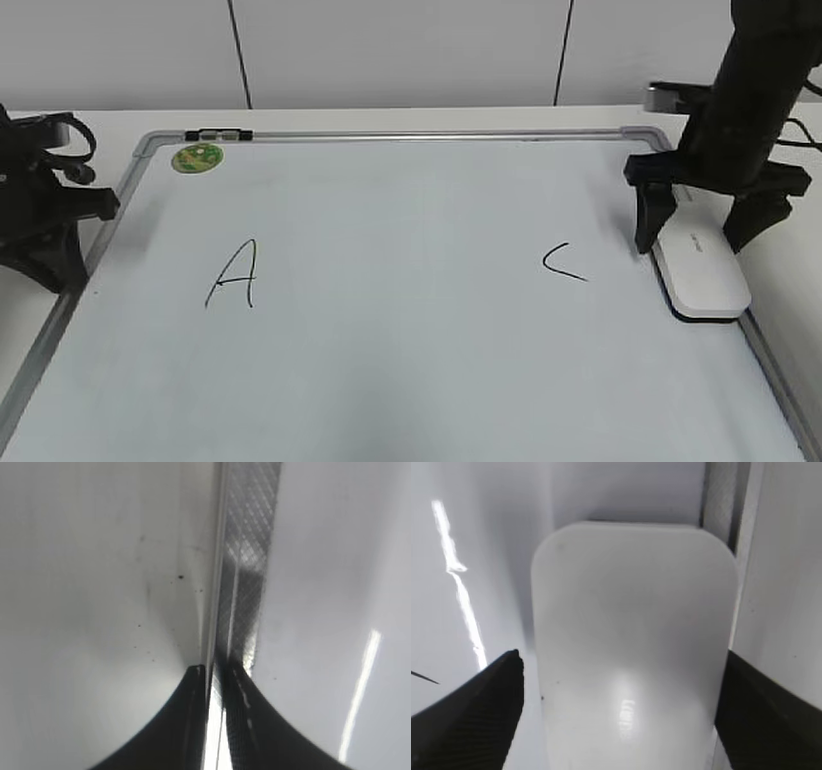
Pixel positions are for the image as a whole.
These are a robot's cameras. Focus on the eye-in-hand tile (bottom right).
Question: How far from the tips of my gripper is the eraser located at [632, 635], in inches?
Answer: The distance separating the eraser located at [632, 635] from the fingertips is 1.1 inches.

